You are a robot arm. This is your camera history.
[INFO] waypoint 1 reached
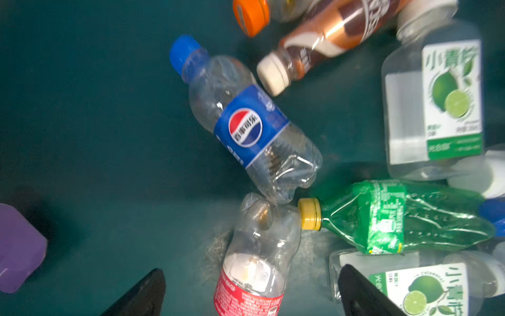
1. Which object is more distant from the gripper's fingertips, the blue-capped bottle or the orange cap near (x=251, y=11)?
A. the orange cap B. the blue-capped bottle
A
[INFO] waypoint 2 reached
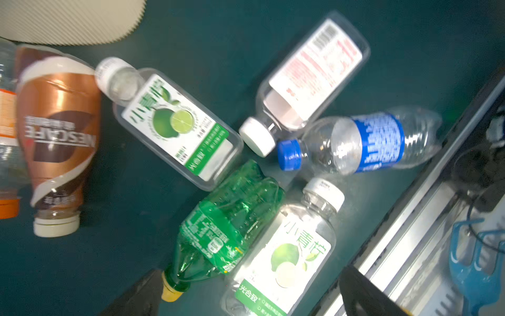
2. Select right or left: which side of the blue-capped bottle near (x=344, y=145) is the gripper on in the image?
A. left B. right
A
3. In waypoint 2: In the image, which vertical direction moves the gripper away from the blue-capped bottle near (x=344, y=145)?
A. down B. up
A
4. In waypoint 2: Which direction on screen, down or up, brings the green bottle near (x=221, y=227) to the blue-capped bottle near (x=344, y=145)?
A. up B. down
A
